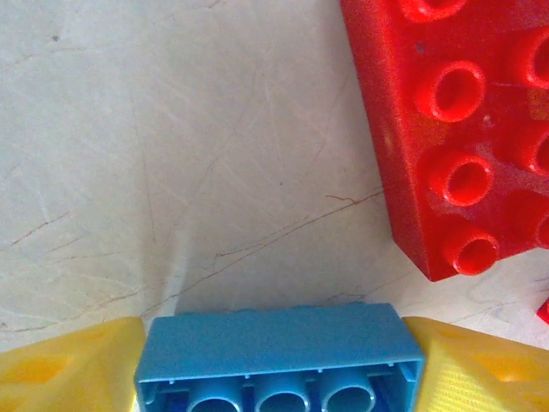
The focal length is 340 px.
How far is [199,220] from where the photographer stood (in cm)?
8.4

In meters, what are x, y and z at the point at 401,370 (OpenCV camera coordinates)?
(0.030, 0.039, 0.081)

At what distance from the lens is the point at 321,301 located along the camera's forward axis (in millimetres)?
96

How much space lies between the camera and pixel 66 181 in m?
0.077

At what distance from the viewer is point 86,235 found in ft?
0.269

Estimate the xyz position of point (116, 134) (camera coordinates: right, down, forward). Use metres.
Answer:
(-0.035, -0.016, 0.074)

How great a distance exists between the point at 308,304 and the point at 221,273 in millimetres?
26

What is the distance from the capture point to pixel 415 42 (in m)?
0.055

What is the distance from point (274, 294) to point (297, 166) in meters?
0.036

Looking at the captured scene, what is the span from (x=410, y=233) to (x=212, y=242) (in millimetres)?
47

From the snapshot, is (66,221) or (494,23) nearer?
(494,23)

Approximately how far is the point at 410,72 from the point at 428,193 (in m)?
0.023

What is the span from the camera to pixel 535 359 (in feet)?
0.220

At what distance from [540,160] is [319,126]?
0.138 feet

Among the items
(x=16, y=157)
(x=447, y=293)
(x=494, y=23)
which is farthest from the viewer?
(x=447, y=293)

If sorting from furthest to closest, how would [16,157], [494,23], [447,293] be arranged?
[447,293]
[16,157]
[494,23]

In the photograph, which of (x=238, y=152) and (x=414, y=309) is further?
(x=414, y=309)

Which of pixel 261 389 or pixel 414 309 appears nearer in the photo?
pixel 261 389

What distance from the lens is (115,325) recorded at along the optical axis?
8.2 centimetres

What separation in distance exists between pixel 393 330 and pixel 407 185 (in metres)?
0.038

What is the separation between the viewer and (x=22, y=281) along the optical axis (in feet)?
0.279

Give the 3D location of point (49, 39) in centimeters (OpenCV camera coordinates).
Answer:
(-4.5, -3.3, 6.6)

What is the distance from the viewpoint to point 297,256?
9.0 centimetres
